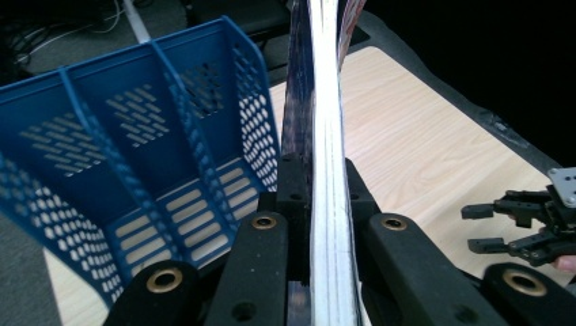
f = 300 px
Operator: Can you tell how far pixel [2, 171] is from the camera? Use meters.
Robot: 0.26 meters.
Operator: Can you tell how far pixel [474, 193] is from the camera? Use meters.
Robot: 0.53 meters.
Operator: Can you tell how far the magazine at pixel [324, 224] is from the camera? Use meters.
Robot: 0.07 meters.
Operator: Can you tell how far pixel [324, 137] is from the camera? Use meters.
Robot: 0.08 meters.
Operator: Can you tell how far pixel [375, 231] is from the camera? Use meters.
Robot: 0.07 meters.
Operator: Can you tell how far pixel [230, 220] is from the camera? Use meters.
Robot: 0.45 meters.
